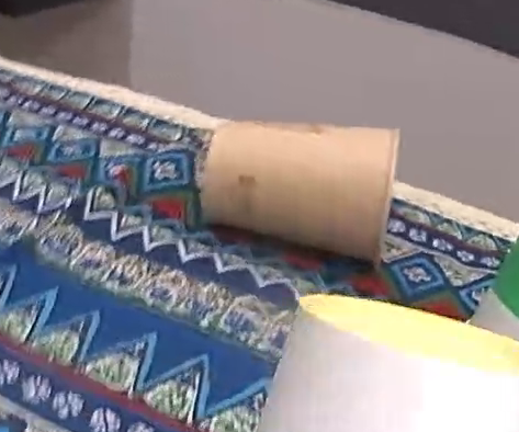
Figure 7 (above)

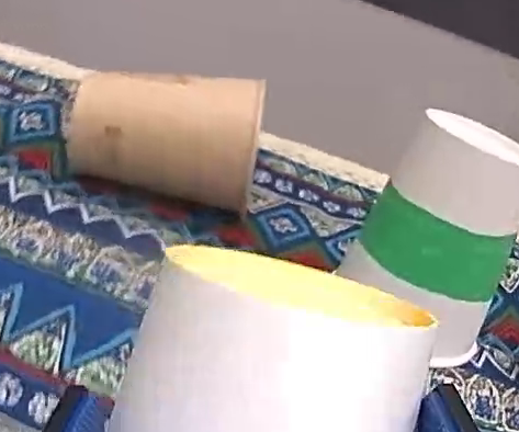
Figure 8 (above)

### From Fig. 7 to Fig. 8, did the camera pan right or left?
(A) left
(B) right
(B) right

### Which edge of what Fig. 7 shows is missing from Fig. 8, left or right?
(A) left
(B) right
(A) left

